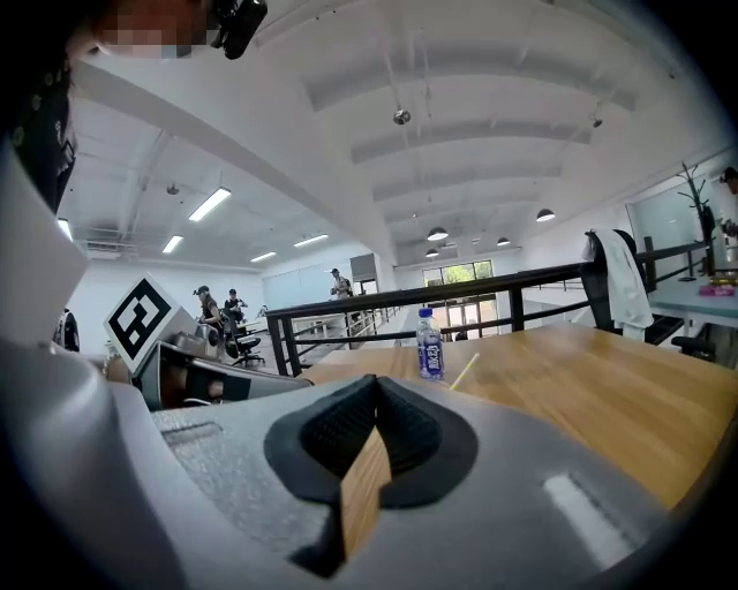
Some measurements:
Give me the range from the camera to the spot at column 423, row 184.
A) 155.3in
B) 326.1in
A
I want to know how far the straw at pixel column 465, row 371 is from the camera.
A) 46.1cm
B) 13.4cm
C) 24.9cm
A
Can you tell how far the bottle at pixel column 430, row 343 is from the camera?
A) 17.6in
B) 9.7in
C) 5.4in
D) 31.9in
A
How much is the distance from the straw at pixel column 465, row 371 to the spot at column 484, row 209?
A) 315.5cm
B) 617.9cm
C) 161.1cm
B
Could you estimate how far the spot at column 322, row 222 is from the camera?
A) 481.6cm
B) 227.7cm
A
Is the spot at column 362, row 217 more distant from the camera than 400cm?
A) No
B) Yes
A
